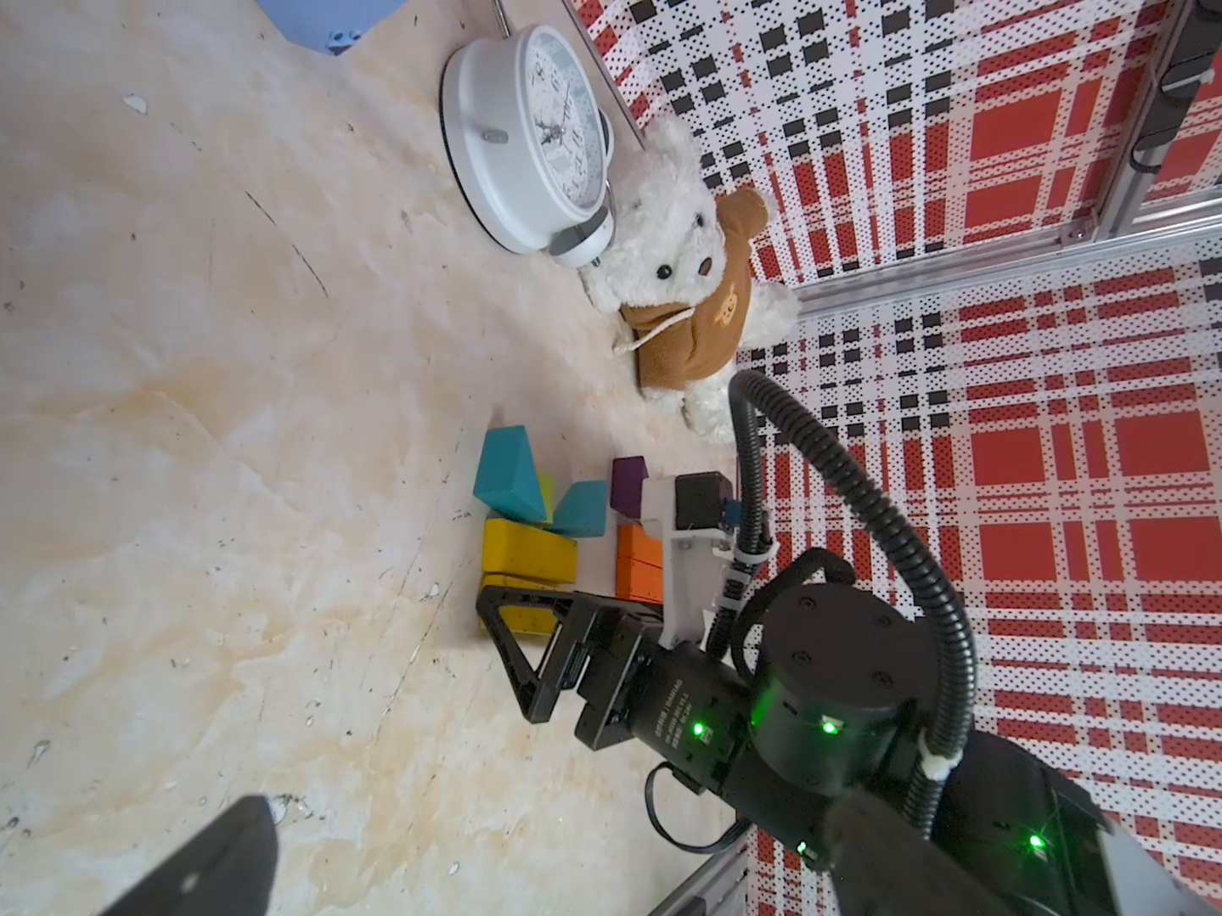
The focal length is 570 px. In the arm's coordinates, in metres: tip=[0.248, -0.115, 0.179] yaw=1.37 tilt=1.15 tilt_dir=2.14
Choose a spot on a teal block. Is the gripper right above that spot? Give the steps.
Teal block: at (505, 479)
Going straight down, the gripper lands at: (102, 740)
Gap right in the picture ≈ 0.173 m
Gap up in the picture ≈ 0.114 m
Picture right, in the arm's axes = (cos(yaw), sin(yaw)) = (cos(1.37), sin(1.37)) = (0.199, 0.980)
Picture up, in the arm's axes = (-sin(yaw), cos(yaw)) = (-0.980, 0.199)
Move = gap right * picture right + gap up * picture up = 0.173 * (0.199, 0.980) + 0.114 * (-0.980, 0.199) = (-0.077, 0.192) m
Goal = tip + move = (0.248, -0.115) + (-0.077, 0.192) = (0.171, 0.077) m
Length of the move = sqrt((-0.077)^2 + 0.192^2) = 0.207 m
Lined up (within 0.02 m)? 0.207 >= 0.02, so no
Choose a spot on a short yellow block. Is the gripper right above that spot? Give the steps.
Short yellow block: at (528, 553)
Going straight down, the gripper lands at: (102, 740)
Gap right in the picture ≈ 0.212 m
Gap up in the picture ≈ 0.078 m
Picture right, in the arm's axes = (cos(yaw), sin(yaw)) = (cos(1.37), sin(1.37)) = (0.199, 0.980)
Picture up, in the arm's axes = (-sin(yaw), cos(yaw)) = (-0.980, 0.199)
Move = gap right * picture right + gap up * picture up = 0.212 * (0.199, 0.980) + 0.078 * (-0.980, 0.199) = (-0.034, 0.223) m
Goal = tip + move = (0.248, -0.115) + (-0.034, 0.223) = (0.214, 0.108) m
Length of the move = sqrt((-0.034)^2 + 0.223^2) = 0.226 m
Lined up (within 0.02 m)? 0.226 >= 0.02, so no
